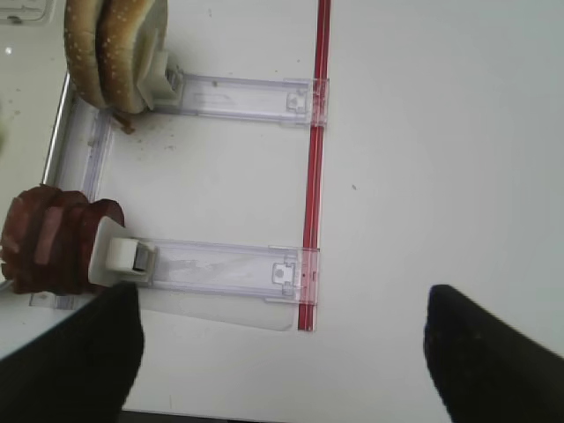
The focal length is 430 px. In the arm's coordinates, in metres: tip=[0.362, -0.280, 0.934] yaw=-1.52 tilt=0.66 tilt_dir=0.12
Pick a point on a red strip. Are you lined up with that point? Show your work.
Red strip: pixel (306, 319)
Where the gripper would land, going straight down: (295, 319)
Offset right in the picture: about 0.007 m
Offset up in the picture: about 0.000 m
Picture right, in the arm's axes = (cos(yaw), sin(yaw)) = (cos(-1.52), sin(-1.52)) = (0.051, -0.999)
Picture up, in the arm's axes = (-sin(yaw), cos(yaw)) = (0.999, 0.051)
Move = offset right * picture right + offset up * picture up = 0.007 * (0.051, -0.999) + 0.000 * (0.999, 0.051) = (0.000, -0.007) m
Goal = tip + move = (0.362, -0.280) + (0.000, -0.007) = (0.362, -0.287) m
Length of the move = sqrt(0.000^2 + (-0.007)^2) = 0.007 m
Lined up (within 0.02 m)? 0.007 < 0.02, so yes
